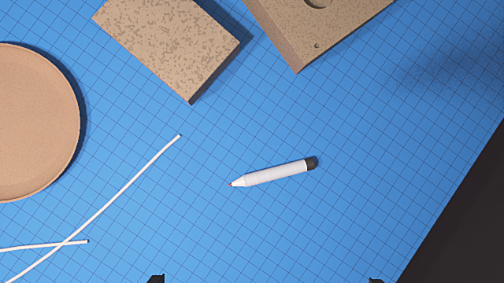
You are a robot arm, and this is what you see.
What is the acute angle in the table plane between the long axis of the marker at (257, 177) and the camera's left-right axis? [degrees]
14 deg

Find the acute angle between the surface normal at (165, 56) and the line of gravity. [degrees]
0 deg

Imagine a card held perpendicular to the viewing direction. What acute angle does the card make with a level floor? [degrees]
4 deg

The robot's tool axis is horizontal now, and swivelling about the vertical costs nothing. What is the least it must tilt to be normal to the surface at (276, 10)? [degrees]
90 deg

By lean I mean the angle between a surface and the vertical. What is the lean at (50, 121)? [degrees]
90 deg

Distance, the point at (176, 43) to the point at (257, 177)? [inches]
7.0 inches

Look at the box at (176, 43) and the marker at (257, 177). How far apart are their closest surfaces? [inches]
4.1 inches

